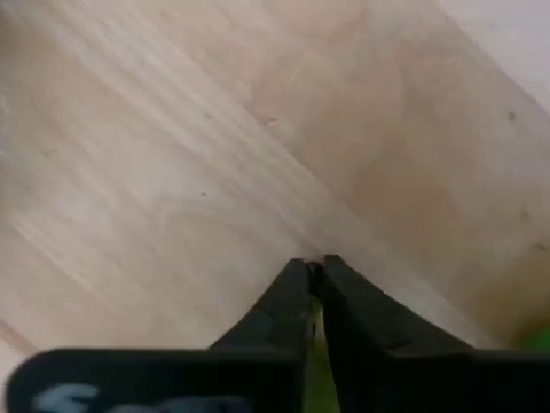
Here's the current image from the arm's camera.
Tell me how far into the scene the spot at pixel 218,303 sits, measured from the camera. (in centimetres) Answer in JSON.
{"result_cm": 11.5}

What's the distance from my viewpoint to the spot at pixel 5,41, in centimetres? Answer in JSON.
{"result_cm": 10.0}

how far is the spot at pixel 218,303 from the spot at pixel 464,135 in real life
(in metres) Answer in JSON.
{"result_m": 0.082}

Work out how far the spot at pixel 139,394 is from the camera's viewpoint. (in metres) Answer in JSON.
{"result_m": 0.035}

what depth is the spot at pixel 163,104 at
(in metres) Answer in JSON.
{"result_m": 0.096}

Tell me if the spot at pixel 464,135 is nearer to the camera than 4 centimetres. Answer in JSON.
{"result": false}

